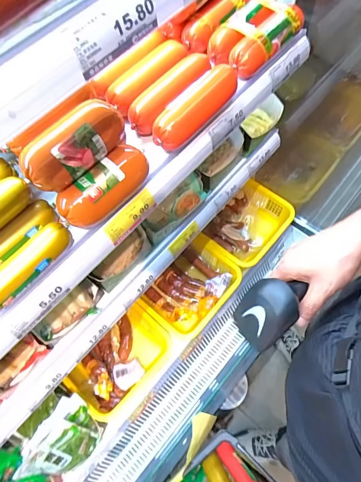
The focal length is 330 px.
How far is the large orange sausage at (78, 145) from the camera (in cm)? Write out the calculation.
Edges: (29, 181), (116, 109)
Actual size ≈ 13.3 cm
Size in the image = √((116 - 29)² + (181 - 109)²) = 113 px
Depth = focal length × actual size / size in the image = 330 × 13.3 / 113 = 38.8 cm
